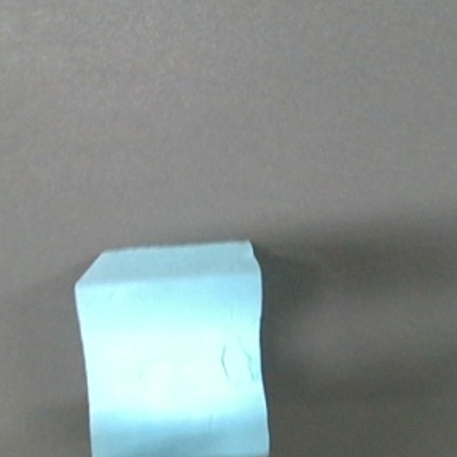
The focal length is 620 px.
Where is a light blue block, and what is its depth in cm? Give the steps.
Position in the image: (167, 314)
Edge pixels: (85, 359), (258, 350)
Span in the image = √((258 - 85)² + (359 - 350)²) = 173 px
True span ≈ 5.3 cm
Depth = focal length × true span / span in the image = 620 × 5.3 / 173 = 19.0 cm
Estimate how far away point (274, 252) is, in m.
0.242
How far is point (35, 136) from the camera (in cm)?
23.5
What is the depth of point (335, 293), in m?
0.246
